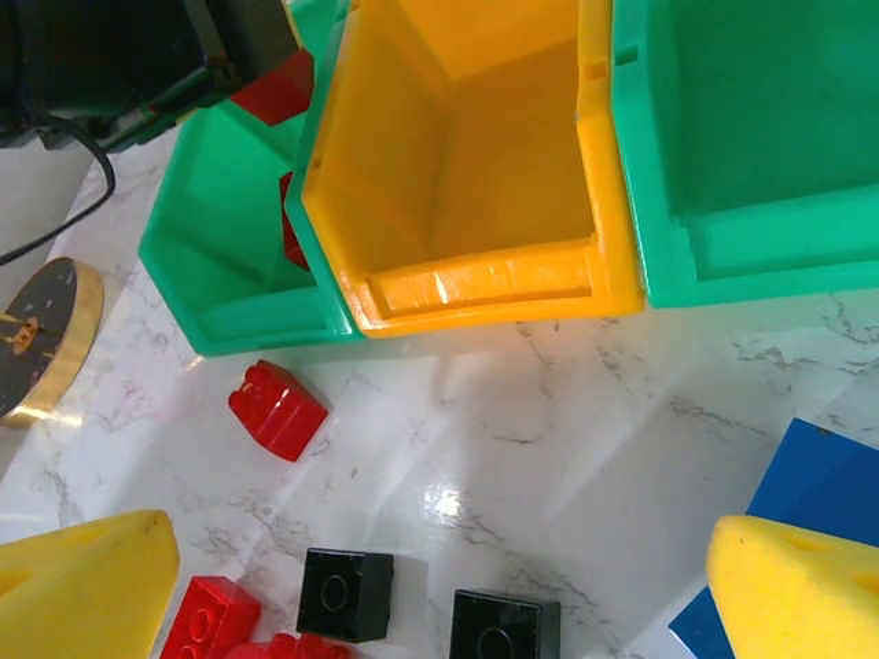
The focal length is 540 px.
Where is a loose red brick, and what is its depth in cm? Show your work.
Location: (279, 408)
Endpoints: (254, 439), (297, 381)
Size in pixels = sqrt((297 - 254)^2 + (439 - 381)^2) = 72 px
Actual size: about 3.5 cm
Distance = focal length * actual size / size in pixels = 540 * 3.5 / 72 = 26.2 cm
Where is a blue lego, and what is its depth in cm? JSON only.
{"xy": [811, 481], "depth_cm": 13.6}
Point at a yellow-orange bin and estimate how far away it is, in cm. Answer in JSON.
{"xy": [466, 294], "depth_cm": 21.1}
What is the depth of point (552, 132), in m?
0.26
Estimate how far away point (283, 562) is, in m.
0.26
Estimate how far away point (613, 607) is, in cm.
17.9
